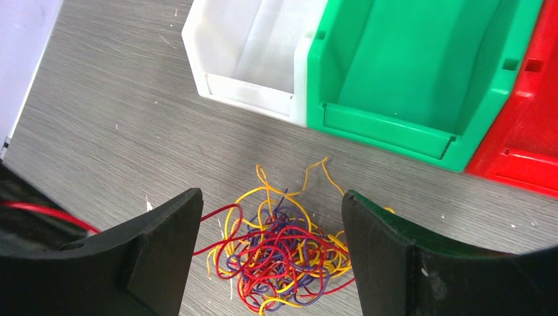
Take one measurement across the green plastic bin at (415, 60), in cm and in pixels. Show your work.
Real size: about 12.1 cm
Edges: (317, 31), (511, 89)
Size in the image = sqrt((511 - 317)^2 + (89 - 31)^2) = 202 px
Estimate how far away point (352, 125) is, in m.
0.221
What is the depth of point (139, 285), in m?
0.083
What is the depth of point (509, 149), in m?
0.175
